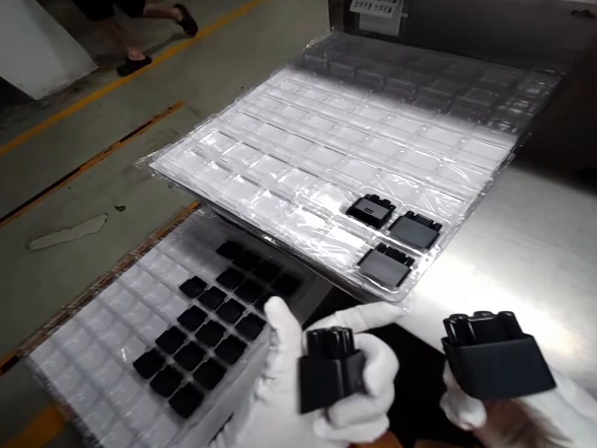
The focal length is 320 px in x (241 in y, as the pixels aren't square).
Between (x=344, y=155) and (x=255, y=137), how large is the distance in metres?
0.154

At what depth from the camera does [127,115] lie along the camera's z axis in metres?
1.765

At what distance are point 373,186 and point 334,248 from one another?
0.127m

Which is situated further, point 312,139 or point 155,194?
point 155,194

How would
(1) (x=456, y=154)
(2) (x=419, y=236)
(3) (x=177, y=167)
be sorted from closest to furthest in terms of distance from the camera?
(2) (x=419, y=236), (1) (x=456, y=154), (3) (x=177, y=167)

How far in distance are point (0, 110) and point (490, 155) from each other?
2885 millimetres

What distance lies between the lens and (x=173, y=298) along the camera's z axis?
0.822 metres

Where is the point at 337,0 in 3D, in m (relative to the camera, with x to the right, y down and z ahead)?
(0.079, -0.580, 0.528)

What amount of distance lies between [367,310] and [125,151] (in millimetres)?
1821

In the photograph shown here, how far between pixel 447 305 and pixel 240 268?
0.494m

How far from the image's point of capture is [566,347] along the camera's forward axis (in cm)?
42.6

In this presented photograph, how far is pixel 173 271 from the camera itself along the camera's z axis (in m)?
0.851

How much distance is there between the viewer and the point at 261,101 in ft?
1.780

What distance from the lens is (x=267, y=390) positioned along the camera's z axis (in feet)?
0.687

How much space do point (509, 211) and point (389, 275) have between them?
10.10 inches

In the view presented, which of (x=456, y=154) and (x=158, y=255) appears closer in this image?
(x=456, y=154)

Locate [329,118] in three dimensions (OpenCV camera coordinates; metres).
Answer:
(0.053, -0.235, 0.511)

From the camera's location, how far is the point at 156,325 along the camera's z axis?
2.642 feet

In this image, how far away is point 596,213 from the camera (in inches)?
19.20

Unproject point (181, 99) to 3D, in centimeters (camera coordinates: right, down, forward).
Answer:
(-70.6, -98.3, 175.7)

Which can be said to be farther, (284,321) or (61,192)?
(61,192)

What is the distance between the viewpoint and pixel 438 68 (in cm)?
52.4

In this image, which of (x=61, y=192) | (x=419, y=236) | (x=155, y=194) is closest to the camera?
(x=419, y=236)
